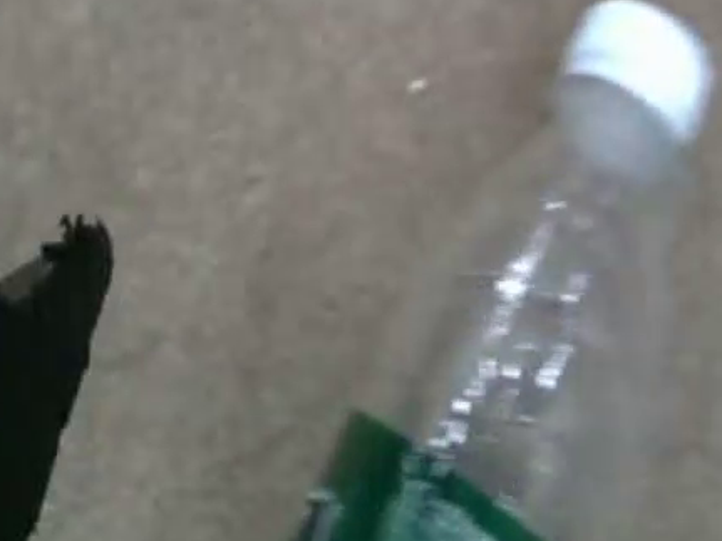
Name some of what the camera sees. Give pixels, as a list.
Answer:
- clear green-labelled bottle (479, 473)

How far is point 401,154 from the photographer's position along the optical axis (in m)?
0.22

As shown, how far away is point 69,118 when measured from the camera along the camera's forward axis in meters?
0.22

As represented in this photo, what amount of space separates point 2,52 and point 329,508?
0.452 ft

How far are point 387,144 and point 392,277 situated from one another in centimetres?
2.7

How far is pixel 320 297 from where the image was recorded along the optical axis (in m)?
0.22

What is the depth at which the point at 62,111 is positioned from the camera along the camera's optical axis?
0.22 metres

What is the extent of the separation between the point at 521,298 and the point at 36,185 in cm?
13.3

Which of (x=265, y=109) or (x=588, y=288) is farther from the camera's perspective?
(x=265, y=109)

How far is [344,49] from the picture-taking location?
0.23 metres

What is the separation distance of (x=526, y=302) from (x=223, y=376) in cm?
8.6

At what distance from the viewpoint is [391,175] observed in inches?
8.78

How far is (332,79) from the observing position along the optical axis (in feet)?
0.74

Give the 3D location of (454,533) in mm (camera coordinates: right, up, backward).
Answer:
(17, -37, -151)

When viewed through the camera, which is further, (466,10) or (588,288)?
(466,10)

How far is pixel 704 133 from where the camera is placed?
0.23 m

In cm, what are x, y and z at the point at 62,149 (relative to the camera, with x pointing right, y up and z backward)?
(-8.1, 2.5, -22.2)
